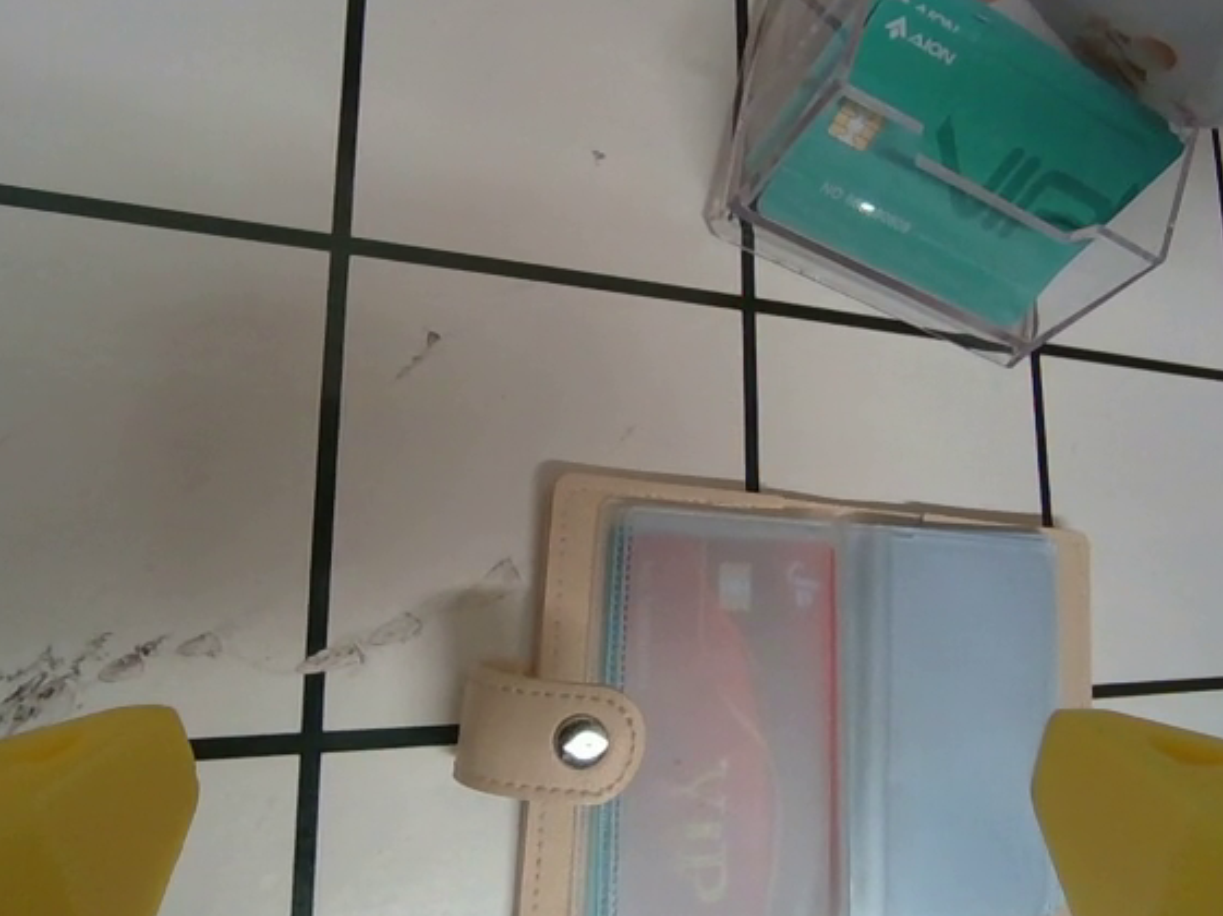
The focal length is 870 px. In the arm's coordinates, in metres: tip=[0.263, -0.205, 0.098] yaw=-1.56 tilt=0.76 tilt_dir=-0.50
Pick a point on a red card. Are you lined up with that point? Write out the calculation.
Red card: at (748, 746)
Going straight down, the gripper lands at: (426, 678)
Offset right in the image ≈ 0.070 m
Offset up in the image ≈ -0.018 m
Image right, in the arm's axes = (cos(yaw), sin(yaw)) = (cos(-1.56), sin(-1.56)) = (0.011, -1.000)
Image up, in the arm's axes = (-sin(yaw), cos(yaw)) = (1.000, 0.011)
Move = offset right × image right + offset up × image up = 0.070 × (0.011, -1.000) + (-0.018) × (1.000, 0.011) = (-0.017, -0.070) m
New position = tip + move = (0.263, -0.205) + (-0.017, -0.070) = (0.246, -0.275) m
Distance to move = √((-0.017)² + (-0.070)²) = 0.072 m
Lined up (within 0.02 m)? 0.072 ≥ 0.02, so no
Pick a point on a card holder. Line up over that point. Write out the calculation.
Card holder: at (546, 627)
Going straight down, the gripper lands at: (426, 678)
Offset right in the image ≈ 0.024 m
Offset up in the image ≈ 0.010 m
Image right, in the arm's axes = (cos(yaw), sin(yaw)) = (cos(-1.56), sin(-1.56)) = (0.011, -1.000)
Image up, in the arm's axes = (-sin(yaw), cos(yaw)) = (1.000, 0.011)
Move = offset right × image right + offset up × image up = 0.024 × (0.011, -1.000) + 0.010 × (1.000, 0.011) = (0.010, -0.024) m
New position = tip + move = (0.263, -0.205) + (0.010, -0.024) = (0.273, -0.229) m
Distance to move = √(0.010² + (-0.024)²) = 0.026 m
Lined up before moving (within 0.02 m)? 0.026 ≥ 0.02, so no
